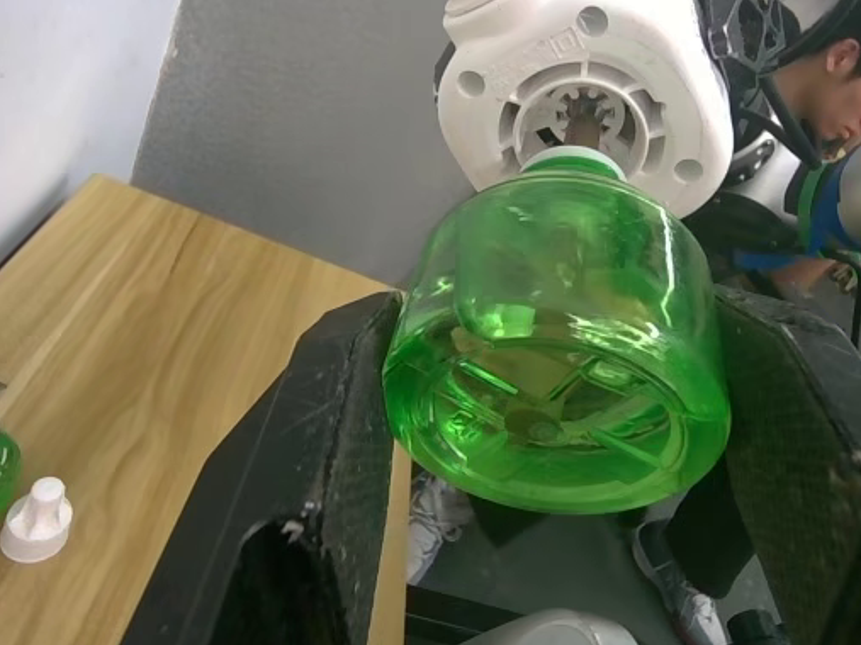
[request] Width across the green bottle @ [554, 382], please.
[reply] 1.6 in.
